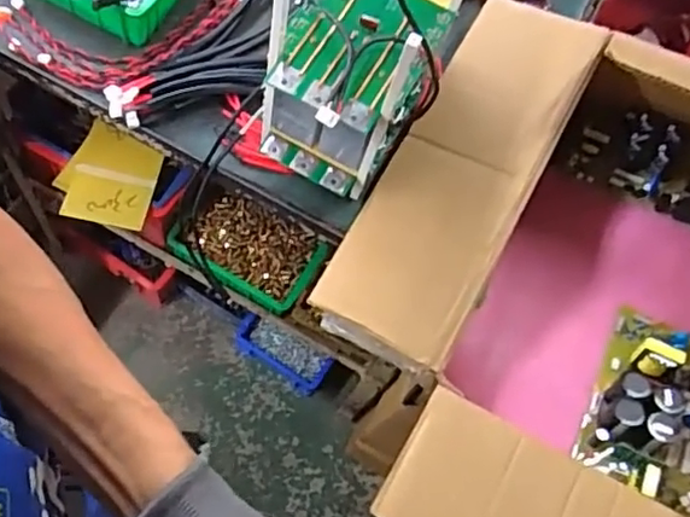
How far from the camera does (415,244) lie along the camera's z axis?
0.80 m

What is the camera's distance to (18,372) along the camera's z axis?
0.34 meters

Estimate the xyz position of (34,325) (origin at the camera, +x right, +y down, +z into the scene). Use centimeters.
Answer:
(-16.3, 3.5, 34.7)

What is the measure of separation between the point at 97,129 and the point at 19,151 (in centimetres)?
16.9

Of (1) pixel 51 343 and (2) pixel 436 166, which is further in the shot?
(2) pixel 436 166

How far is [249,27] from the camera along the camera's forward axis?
0.93 meters

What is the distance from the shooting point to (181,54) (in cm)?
88.8

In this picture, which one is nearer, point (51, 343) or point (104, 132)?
point (51, 343)

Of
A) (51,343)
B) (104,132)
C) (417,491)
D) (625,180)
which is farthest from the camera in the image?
(104,132)

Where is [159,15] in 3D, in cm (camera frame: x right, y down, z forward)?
(-24.7, -32.0, 88.8)

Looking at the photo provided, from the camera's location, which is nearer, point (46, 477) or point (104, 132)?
point (46, 477)

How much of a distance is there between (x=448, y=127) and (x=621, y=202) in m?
0.27

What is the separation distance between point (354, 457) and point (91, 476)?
1170 mm

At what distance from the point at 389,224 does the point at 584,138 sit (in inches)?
13.47

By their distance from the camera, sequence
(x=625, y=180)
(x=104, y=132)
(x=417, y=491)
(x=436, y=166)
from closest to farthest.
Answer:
(x=417, y=491), (x=436, y=166), (x=625, y=180), (x=104, y=132)

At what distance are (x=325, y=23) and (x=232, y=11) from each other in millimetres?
273

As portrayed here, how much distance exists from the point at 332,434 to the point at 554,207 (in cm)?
71.9

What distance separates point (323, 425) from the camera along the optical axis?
4.848 feet

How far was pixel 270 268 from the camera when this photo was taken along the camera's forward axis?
1175 mm

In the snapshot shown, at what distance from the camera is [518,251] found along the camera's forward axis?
0.95 metres

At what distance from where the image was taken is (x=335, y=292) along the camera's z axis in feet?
2.63

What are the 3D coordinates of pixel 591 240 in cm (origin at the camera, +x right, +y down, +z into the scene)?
(31.9, -2.4, 97.2)

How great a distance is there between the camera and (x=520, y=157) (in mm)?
860
